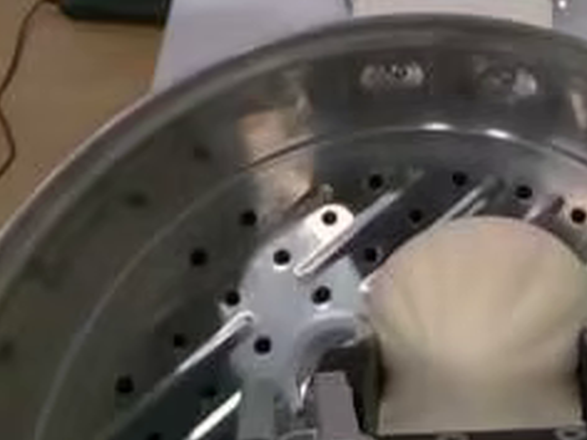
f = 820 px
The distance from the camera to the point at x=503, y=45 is 11.1 inches.
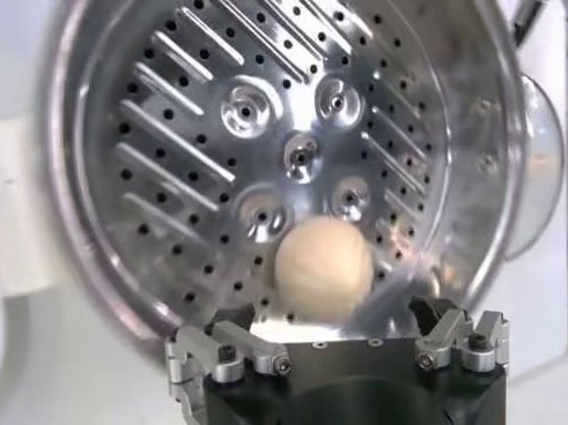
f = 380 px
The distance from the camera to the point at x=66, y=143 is 7.3 inches.
